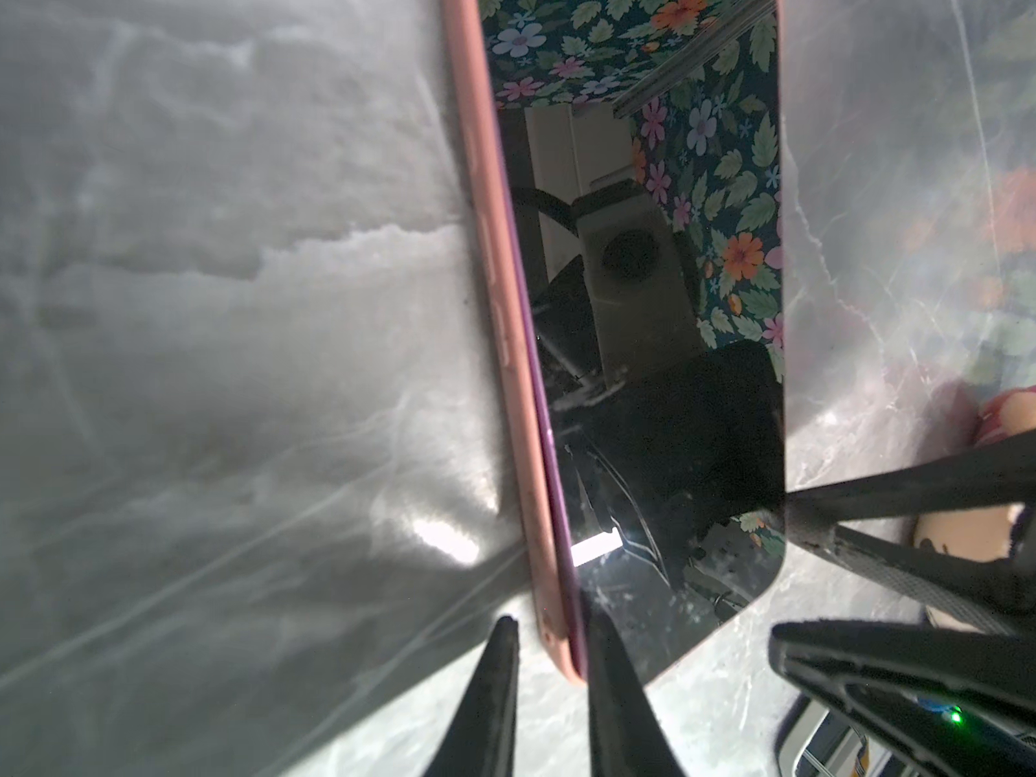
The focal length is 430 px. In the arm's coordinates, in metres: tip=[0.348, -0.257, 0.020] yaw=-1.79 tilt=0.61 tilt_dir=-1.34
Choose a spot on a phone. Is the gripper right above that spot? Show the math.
Phone: at (659, 481)
Where the gripper would land: (552, 644)
Error right in the picture ≈ 0.036 m
Error up in the picture ≈ 0.026 m
Picture right, in the arm's axes = (cos(yaw), sin(yaw)) = (cos(-1.79), sin(-1.79)) = (-0.217, -0.976)
Picture up, in the arm's axes = (-sin(yaw), cos(yaw)) = (0.976, -0.217)
Move = error right × picture right + error up × picture up = 0.036 × (-0.217, -0.976) + 0.026 × (0.976, -0.217) = (0.018, -0.041) m
Target = tip + move = (0.348, -0.257) + (0.018, -0.041) = (0.366, -0.298) m
Distance to move = √(0.018² + (-0.041)²) = 0.045 m
Lined up (within 0.02 m)? 0.045 ≥ 0.02, so no
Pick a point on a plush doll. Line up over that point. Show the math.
Plush doll: at (1013, 406)
Where the gripper would land: (552, 644)
Error right in the picture ≈ 0.322 m
Error up in the picture ≈ 0.008 m
Picture right, in the arm's axes = (cos(yaw), sin(yaw)) = (cos(-1.79), sin(-1.79)) = (-0.217, -0.976)
Picture up, in the arm's axes = (-sin(yaw), cos(yaw)) = (0.976, -0.217)
Move = error right × picture right + error up × picture up = 0.322 × (-0.217, -0.976) + 0.008 × (0.976, -0.217) = (-0.062, -0.316) m
Target = tip + move = (0.348, -0.257) + (-0.062, -0.316) = (0.286, -0.573) m
Distance to move = √((-0.062)² + (-0.316)²) = 0.322 m
Lined up already (within 0.02 m)? 0.322 ≥ 0.02, so no
